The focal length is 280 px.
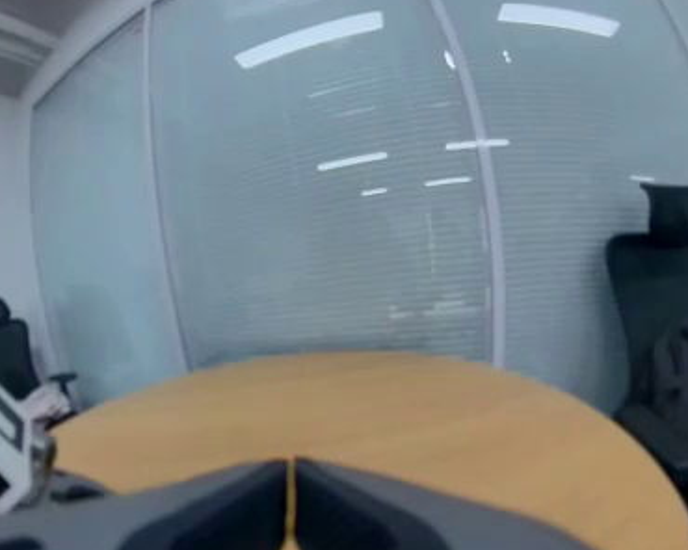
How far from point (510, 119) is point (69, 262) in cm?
186.0

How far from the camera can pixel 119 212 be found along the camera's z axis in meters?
0.936

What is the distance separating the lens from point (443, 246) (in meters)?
0.783

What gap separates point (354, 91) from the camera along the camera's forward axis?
0.796 metres

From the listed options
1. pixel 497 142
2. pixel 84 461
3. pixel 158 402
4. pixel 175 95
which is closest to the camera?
pixel 84 461

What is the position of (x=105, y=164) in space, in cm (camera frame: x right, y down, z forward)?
(-99.5, -53.4, 93.7)

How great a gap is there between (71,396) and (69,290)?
698 mm

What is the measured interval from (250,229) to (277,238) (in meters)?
0.100

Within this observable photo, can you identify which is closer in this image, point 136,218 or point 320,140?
point 320,140

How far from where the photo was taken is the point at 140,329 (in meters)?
0.953

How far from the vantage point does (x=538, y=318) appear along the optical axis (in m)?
0.746

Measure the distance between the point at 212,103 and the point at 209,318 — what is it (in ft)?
2.500

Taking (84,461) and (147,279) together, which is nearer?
(84,461)

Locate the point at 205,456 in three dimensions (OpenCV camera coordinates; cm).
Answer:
(-18.8, 25.1, 30.6)

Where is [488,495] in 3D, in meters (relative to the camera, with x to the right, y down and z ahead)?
(0.161, 0.216, 0.228)

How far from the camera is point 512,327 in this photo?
29.73 inches

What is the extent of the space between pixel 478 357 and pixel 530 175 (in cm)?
52.8

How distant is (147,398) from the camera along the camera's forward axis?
506mm

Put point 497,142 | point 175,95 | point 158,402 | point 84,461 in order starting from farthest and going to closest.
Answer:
point 175,95 → point 497,142 → point 158,402 → point 84,461

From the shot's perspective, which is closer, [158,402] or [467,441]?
[467,441]

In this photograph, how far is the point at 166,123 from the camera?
34.73 inches

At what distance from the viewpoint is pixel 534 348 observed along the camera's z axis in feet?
2.447

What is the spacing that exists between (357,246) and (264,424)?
55.3 cm
